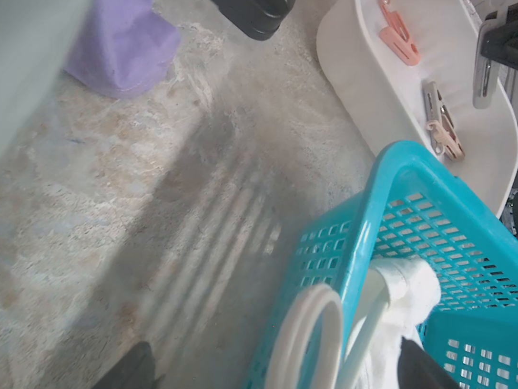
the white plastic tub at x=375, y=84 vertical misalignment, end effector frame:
up 2.9cm
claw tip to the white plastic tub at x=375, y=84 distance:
21.2cm
